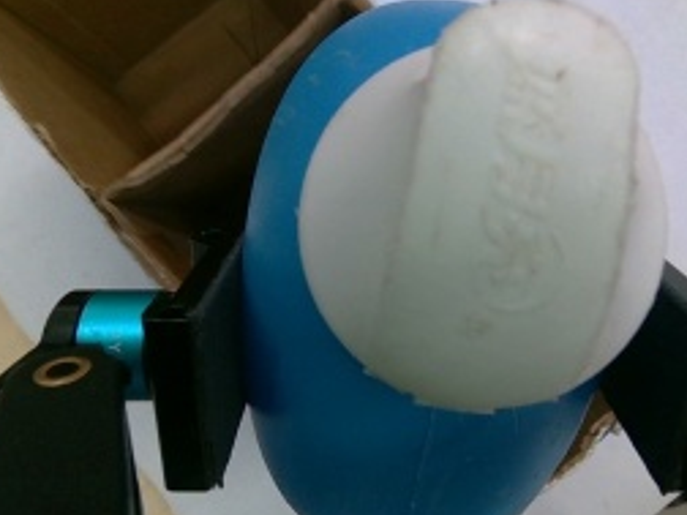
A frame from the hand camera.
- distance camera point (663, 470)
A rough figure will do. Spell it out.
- three inches
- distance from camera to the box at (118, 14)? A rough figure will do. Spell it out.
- eleven inches
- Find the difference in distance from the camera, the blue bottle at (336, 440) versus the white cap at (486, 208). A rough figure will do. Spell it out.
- one inch
